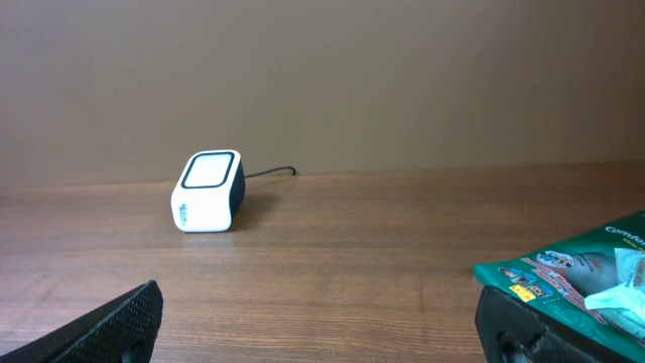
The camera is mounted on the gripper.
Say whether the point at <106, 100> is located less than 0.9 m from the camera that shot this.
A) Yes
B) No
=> A
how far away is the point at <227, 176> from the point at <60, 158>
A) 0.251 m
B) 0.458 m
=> B
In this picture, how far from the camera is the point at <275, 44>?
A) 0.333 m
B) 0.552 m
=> B
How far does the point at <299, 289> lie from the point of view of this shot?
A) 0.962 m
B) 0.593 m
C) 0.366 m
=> C
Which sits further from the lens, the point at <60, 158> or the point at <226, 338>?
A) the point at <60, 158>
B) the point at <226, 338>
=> A
